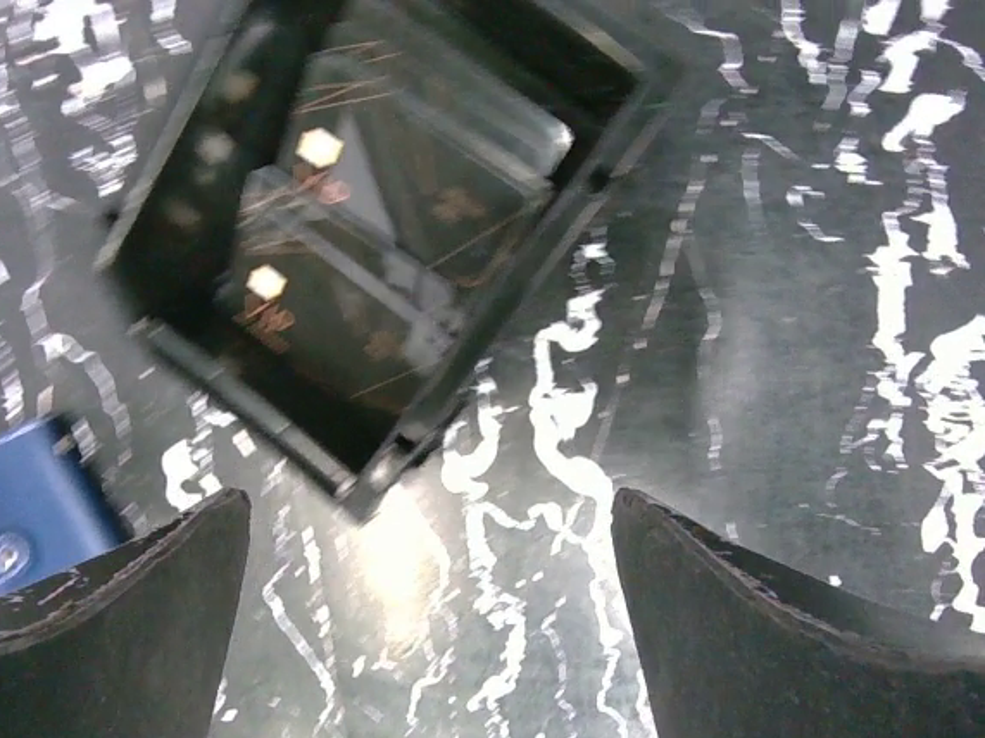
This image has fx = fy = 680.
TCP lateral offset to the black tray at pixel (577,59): right 1.6 inches
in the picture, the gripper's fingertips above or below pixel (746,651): above
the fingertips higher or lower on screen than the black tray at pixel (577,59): lower
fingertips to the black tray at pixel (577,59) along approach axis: 4.4 inches
